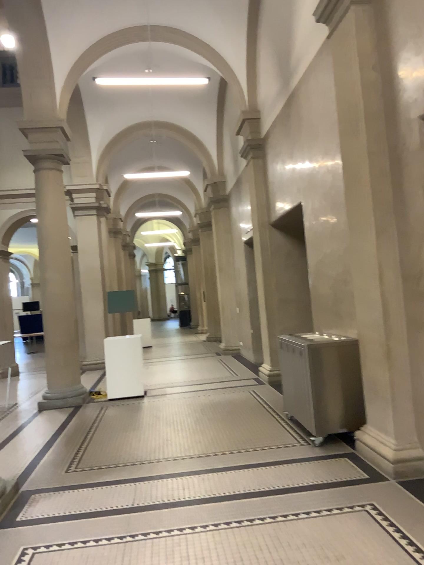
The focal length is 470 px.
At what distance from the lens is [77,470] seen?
439cm

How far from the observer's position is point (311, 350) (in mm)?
4773

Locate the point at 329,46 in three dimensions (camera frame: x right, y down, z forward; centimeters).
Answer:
(113, -220, 450)

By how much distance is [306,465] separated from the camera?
416cm

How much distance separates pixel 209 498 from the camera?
3641 millimetres

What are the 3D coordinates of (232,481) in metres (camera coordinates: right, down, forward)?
(0.17, 1.72, 3.95)

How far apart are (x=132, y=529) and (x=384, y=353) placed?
93.7 inches

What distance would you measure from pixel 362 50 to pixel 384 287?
1997 millimetres

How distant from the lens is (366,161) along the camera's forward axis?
3.98 metres

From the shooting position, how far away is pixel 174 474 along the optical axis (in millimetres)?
4168

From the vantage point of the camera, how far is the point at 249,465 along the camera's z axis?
4.25 m

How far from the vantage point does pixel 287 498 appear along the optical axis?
3.53 metres

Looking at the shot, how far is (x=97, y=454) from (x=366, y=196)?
11.7 feet

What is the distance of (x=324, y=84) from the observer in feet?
16.2

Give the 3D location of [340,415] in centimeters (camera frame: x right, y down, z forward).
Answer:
(123, 133, 451)

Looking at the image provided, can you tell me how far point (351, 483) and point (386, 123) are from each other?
2.88 m

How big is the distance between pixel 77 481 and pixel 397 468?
270cm
